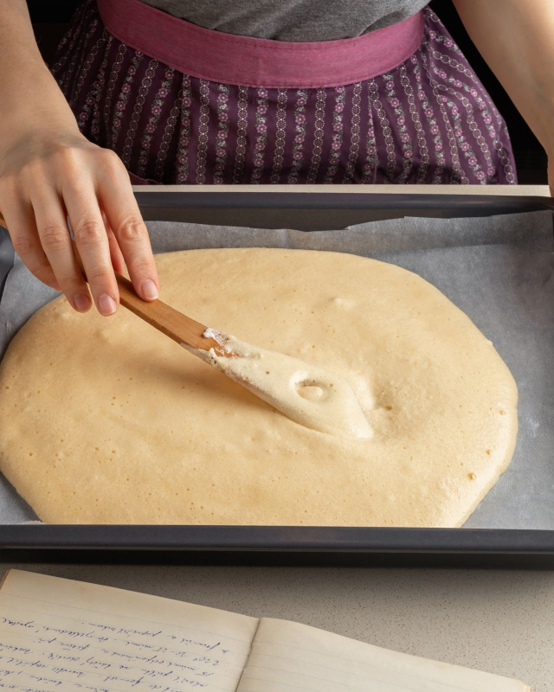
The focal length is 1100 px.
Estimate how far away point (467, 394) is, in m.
0.713
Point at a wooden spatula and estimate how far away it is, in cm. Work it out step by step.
Pixel: (164, 317)
Edges: (74, 251), (233, 355)
Size in the image = √((233 - 74)² + (355 - 251)²) = 190 px
Actual size ≈ 12.0 cm
Distance = focal length · actual size / size in the image = 1100 · 12.0 / 190 = 69.5 cm
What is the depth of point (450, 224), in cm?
80.4
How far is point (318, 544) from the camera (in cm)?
59.0
